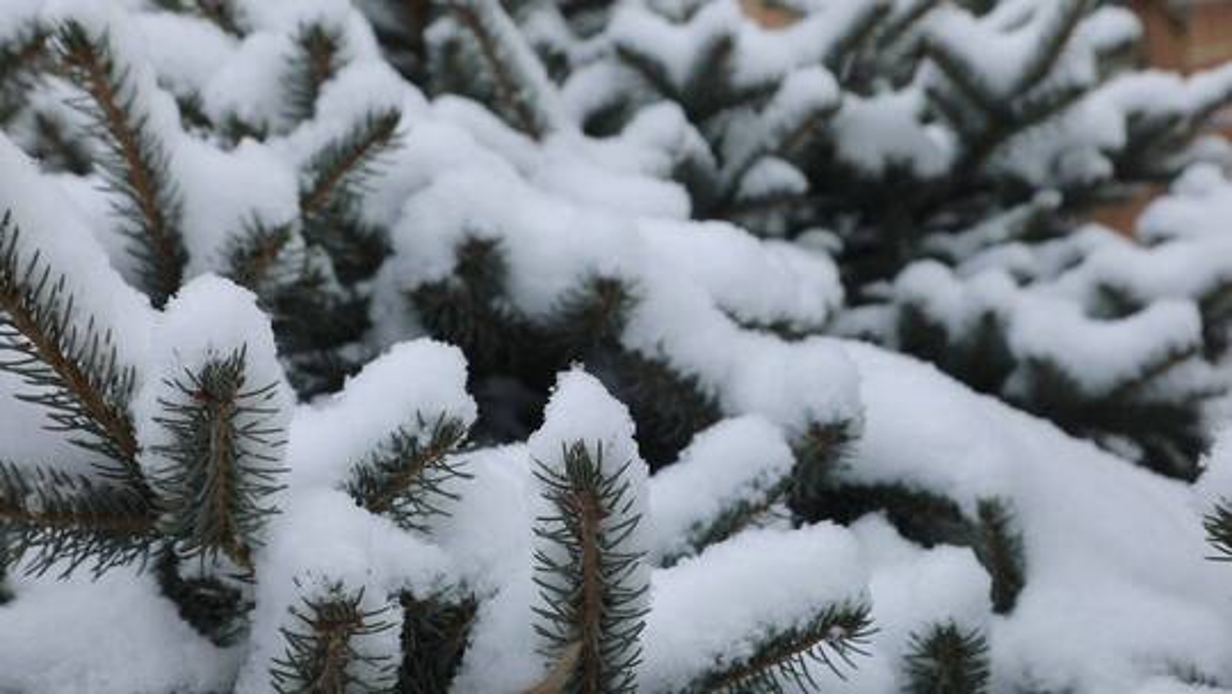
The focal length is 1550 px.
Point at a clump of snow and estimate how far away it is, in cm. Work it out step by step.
Location: (204, 343)
Opposite edges: (165, 466), (229, 281)
Size in pixels = sqrt((229 - 165)^2 + (466 - 281)^2) = 196 px
Real size ≈ 5.5 cm
Depth = focal length * real size / size in pixels = 1550 * 5.5 / 196 = 43.5 cm
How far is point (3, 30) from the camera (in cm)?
63.7
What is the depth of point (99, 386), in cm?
44.8
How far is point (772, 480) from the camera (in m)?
0.57
